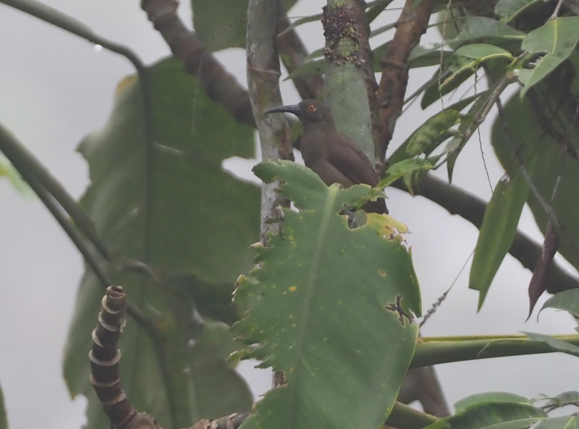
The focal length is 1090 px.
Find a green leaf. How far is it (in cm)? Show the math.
Position in the image: (497, 232)
Endpoints: (477, 310), (519, 171)
Span in the image = sqrt((519 - 477)**2 + (310 - 171)**2) = 145 px
Real span ~ 13.1 cm
Depth = focal length * real span / span in the image = 1090 * 13.1 / 145 = 98.5 cm
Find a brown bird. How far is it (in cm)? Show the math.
Position in the image: (332, 150)
Endpoints: (293, 104), (385, 212)
Span in the image = sqrt((385 - 293)**2 + (212 - 104)**2) = 142 px
Real span ~ 14.0 cm
Depth = focal length * real span / span in the image = 1090 * 14.0 / 142 = 107.5 cm
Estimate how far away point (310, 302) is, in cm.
73.7
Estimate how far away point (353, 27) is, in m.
0.884
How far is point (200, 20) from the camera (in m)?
1.189
